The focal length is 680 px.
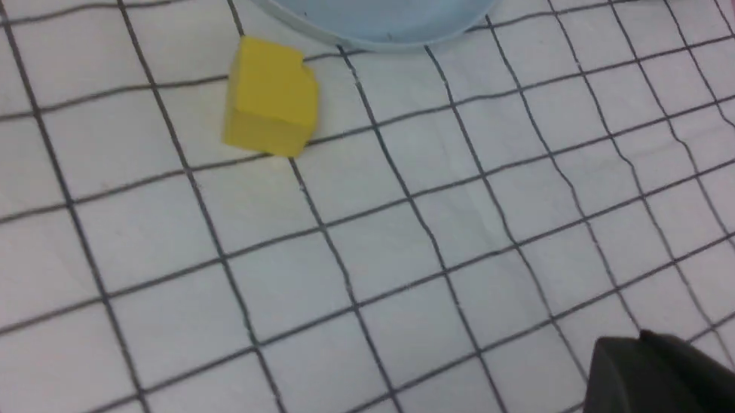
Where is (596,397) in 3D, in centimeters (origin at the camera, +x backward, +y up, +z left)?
(-11.0, -3.1, -3.7)

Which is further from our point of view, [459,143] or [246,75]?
[459,143]

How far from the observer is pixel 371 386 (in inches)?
11.68

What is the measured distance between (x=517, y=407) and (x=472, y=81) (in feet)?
0.562

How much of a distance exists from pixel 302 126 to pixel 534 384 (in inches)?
6.44

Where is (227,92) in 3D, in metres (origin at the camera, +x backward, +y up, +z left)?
(-0.317, 0.053, 0.065)

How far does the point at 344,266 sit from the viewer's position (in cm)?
31.1

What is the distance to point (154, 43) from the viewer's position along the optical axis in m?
0.312

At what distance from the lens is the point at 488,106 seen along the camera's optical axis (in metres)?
0.369

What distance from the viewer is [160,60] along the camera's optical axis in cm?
31.0

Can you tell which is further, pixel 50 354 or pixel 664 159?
pixel 664 159

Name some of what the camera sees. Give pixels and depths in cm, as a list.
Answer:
- yellow block (271,97): 28.8 cm

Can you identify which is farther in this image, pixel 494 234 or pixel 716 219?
pixel 716 219

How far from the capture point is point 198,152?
30.4 cm

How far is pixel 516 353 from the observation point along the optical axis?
0.326 m

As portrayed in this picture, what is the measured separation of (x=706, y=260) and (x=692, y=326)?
4.3cm

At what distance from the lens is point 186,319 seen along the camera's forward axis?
0.917 feet

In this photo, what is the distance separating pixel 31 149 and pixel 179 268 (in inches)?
3.01
